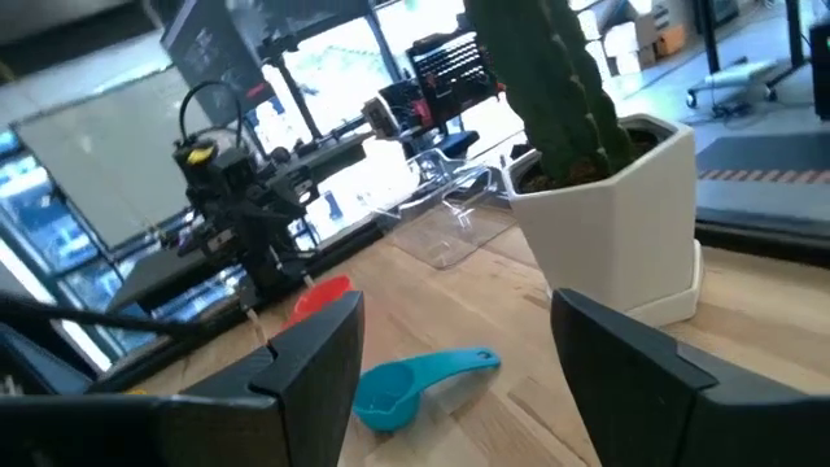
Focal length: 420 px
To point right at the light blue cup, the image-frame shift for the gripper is down.
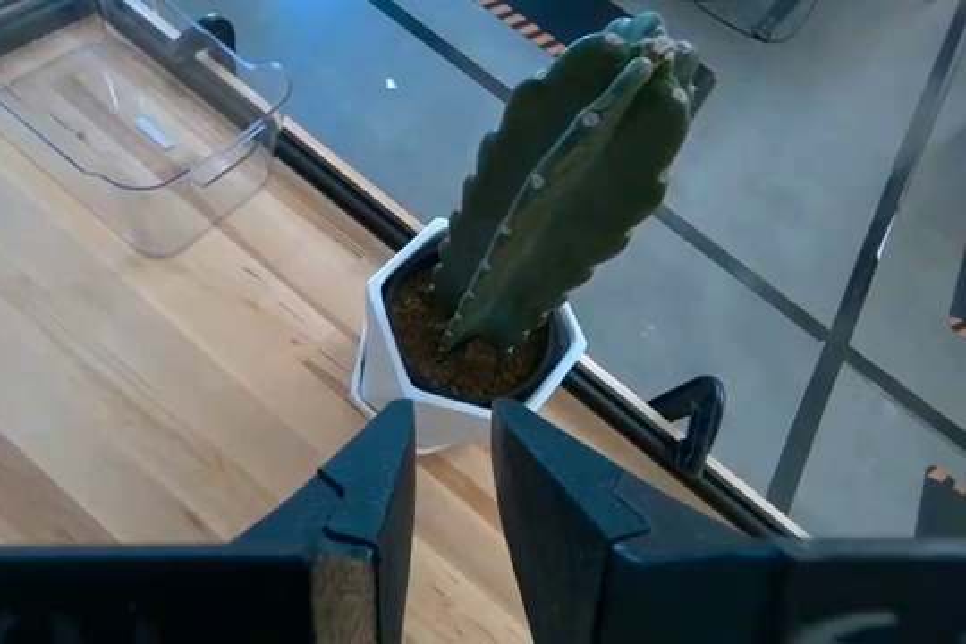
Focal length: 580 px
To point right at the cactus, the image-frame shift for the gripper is up.
